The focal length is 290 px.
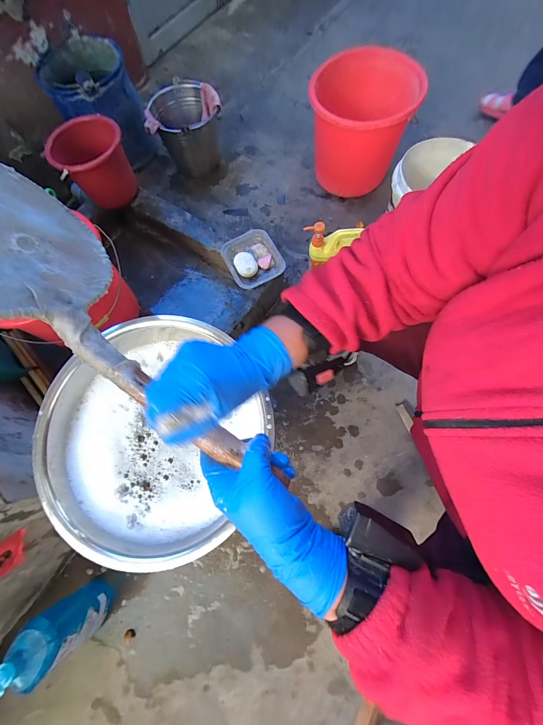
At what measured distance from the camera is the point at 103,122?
815mm

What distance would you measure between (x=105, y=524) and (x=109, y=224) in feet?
3.21

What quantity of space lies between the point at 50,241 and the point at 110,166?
0.61 meters

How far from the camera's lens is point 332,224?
104.1cm

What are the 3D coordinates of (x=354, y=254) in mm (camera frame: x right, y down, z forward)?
(93, -121, 323)

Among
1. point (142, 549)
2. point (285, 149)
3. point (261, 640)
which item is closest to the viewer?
point (142, 549)

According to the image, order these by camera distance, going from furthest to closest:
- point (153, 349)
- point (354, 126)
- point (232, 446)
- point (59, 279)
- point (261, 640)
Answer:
point (354, 126)
point (261, 640)
point (153, 349)
point (59, 279)
point (232, 446)

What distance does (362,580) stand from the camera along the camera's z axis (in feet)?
0.78

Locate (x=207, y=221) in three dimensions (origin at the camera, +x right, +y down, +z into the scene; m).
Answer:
(-0.241, -0.530, 1.082)

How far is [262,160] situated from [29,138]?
0.88 m

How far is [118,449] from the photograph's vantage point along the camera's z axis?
0.51 m

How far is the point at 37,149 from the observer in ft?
3.65

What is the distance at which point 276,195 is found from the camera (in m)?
1.10

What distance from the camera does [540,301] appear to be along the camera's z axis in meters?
0.19

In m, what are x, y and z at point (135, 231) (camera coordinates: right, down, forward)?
(-0.500, -0.481, 1.061)

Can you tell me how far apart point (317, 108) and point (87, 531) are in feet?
3.71

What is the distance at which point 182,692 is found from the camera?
2.143 ft

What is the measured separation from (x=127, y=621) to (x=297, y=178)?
150.0 cm

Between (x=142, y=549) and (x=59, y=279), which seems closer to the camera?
(x=59, y=279)

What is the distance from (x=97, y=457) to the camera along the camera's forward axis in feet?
1.65

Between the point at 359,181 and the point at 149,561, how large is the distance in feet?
3.92

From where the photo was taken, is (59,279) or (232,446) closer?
(232,446)

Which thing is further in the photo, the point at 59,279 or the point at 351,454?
the point at 351,454
